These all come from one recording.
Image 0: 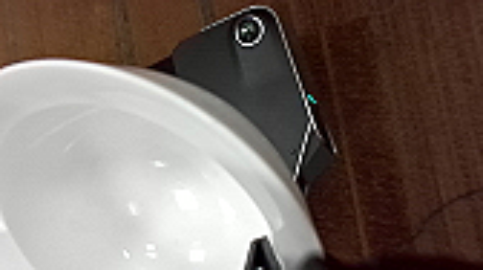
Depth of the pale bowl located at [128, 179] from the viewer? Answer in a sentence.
The depth is 15.3cm.

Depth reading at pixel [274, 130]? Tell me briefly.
Estimated at 47.8cm.

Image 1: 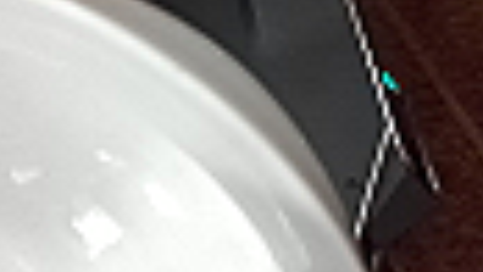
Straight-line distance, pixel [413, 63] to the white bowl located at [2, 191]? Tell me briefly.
Straight line: 61.8cm.

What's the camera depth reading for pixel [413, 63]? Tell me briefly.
68.2cm.

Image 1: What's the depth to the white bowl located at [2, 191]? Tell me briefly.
15.8cm, roughly.

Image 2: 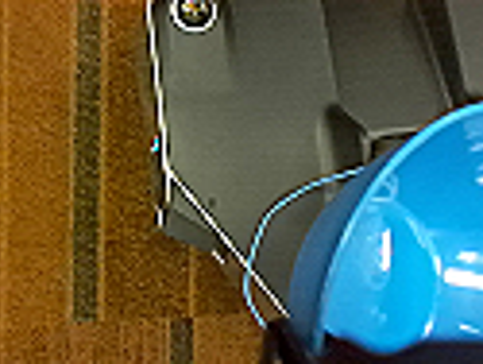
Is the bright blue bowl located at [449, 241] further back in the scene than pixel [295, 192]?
nope

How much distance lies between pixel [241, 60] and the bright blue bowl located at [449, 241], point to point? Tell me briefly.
Close to 33.1cm.

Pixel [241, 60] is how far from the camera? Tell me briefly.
Roughly 44.2cm from the viewpoint.

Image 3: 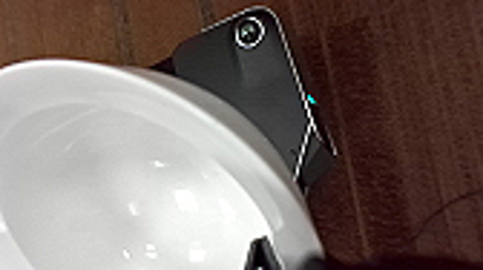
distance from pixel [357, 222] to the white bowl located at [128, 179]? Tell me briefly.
About 65.0cm apart.

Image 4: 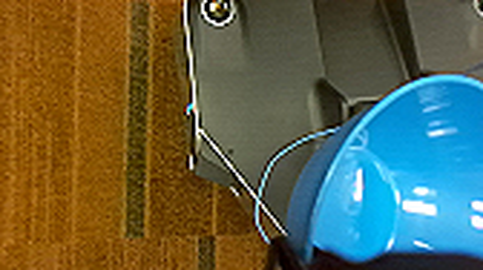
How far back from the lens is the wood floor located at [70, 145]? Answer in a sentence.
The camera is 65.7cm from the wood floor located at [70, 145].

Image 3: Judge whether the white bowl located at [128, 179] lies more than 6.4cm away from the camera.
yep

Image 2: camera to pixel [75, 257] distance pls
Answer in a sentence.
The depth is 67.0cm.

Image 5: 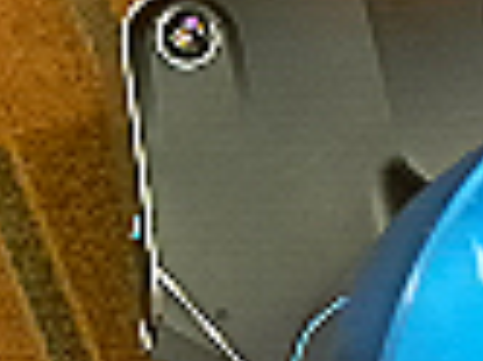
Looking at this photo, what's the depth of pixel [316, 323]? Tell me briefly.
Estimated at 41.2cm.

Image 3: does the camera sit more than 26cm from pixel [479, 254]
yep

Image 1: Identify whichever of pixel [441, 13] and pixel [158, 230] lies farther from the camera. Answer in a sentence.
It would be pixel [441, 13].

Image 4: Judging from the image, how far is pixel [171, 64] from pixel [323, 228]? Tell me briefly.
About 63.1cm, straight-line.

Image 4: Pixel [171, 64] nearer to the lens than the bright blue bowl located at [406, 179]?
nope

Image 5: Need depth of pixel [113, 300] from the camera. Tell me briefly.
Somewhere near 69.6cm.

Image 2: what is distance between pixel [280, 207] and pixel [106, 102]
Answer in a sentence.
It's about 45.3cm.

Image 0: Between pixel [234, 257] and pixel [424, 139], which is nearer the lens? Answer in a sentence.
The closer one is pixel [234, 257].

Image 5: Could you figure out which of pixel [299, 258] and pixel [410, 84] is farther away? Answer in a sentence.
My answer is pixel [410, 84].

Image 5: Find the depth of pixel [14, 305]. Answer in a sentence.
That's 67.6cm.

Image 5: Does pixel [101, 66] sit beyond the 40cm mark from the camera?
yep

